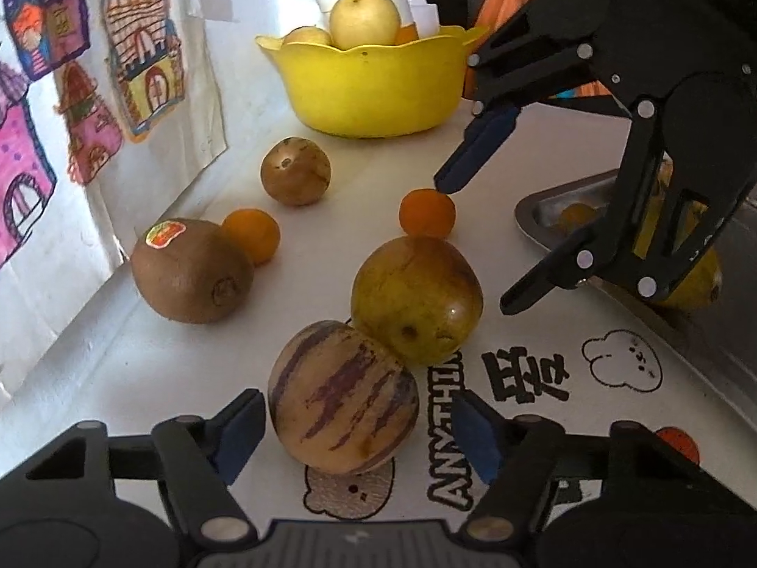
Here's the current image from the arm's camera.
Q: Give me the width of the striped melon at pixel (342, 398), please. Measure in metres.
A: 0.047 m
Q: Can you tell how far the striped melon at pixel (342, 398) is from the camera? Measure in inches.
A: 5.0 in
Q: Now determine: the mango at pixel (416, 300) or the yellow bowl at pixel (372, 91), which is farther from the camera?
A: the yellow bowl
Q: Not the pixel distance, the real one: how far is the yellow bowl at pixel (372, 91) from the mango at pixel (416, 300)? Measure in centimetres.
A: 25.1 cm
